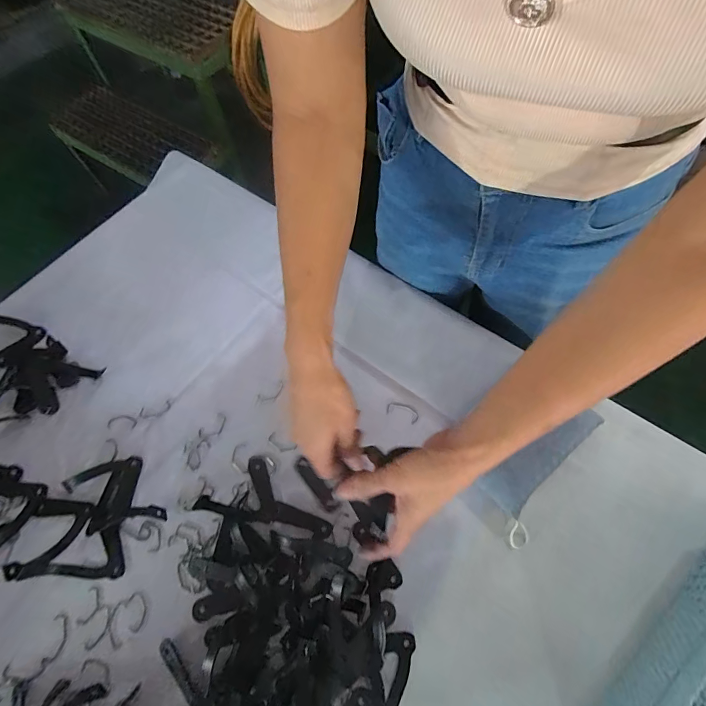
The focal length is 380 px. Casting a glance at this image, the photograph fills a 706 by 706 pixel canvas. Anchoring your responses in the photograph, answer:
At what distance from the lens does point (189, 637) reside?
15.28 inches

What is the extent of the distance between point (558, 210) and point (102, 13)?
188.1 cm

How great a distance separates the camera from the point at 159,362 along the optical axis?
1.743 feet

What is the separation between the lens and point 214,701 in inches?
13.69

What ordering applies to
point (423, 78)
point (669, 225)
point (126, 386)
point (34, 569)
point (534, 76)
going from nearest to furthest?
point (534, 76), point (669, 225), point (423, 78), point (34, 569), point (126, 386)

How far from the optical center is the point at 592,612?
0.382 meters

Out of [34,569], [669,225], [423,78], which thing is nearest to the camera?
[669,225]

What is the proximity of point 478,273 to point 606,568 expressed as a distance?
1.138 ft

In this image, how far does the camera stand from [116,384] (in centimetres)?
51.3

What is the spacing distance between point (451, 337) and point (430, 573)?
29.0 centimetres

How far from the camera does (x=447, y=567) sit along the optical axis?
1.353 feet

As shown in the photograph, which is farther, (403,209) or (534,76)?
(403,209)

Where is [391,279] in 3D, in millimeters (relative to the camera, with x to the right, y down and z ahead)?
(55, -106, 555)

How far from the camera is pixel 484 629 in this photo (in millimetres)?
390

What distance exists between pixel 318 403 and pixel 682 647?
1.331 ft

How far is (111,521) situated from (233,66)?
1.197 meters

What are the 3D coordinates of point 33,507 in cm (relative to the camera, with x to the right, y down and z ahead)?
(-37.4, 18.1, 44.8)

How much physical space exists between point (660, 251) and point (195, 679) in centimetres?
52.4

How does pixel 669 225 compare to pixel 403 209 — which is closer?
pixel 669 225

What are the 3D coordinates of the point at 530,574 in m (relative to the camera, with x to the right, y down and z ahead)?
(0.188, 0.235, 0.406)

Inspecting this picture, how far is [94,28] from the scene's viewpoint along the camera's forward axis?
1.366 m

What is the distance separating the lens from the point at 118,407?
0.500 metres

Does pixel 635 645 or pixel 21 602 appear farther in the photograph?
pixel 21 602
